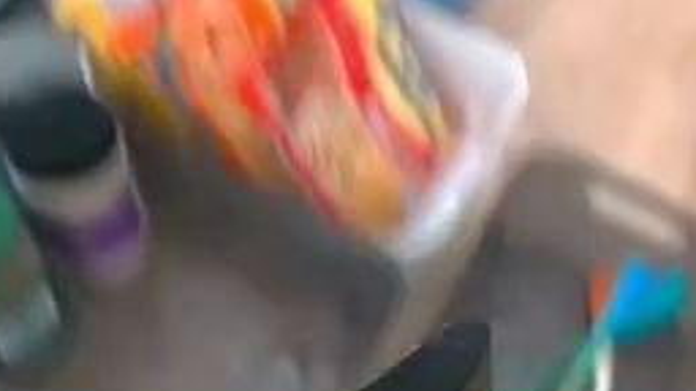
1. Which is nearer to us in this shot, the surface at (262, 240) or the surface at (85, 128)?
the surface at (85, 128)
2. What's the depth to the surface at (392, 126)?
approx. 458 millimetres
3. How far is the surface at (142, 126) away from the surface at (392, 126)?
approx. 121 millimetres
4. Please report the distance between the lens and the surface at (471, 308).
approx. 482 millimetres
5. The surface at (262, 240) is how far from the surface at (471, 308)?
approx. 117 millimetres
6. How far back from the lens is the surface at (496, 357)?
approx. 467 millimetres
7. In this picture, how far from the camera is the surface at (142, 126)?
approx. 461 millimetres
